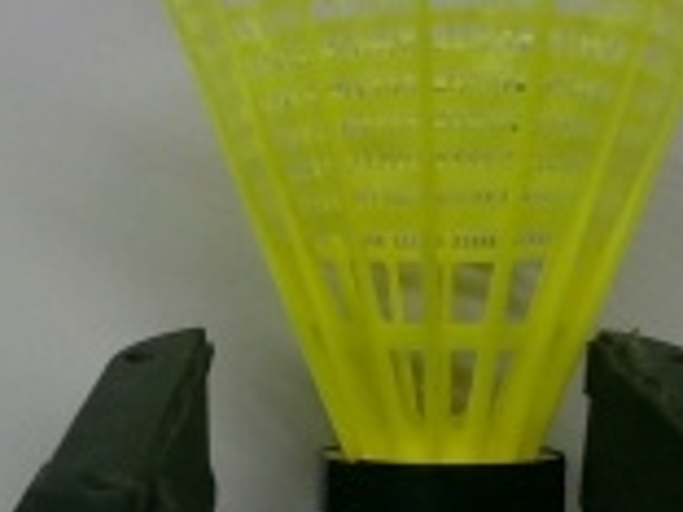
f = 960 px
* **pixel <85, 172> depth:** 0.13 meters
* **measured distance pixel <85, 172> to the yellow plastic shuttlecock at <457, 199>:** 0.06 meters
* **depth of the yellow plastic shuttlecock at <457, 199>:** 0.09 meters
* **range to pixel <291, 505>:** 0.11 meters
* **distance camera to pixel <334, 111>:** 0.09 meters
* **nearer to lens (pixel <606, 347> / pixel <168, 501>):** Pixel <168, 501>
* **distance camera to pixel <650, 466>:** 0.08 meters
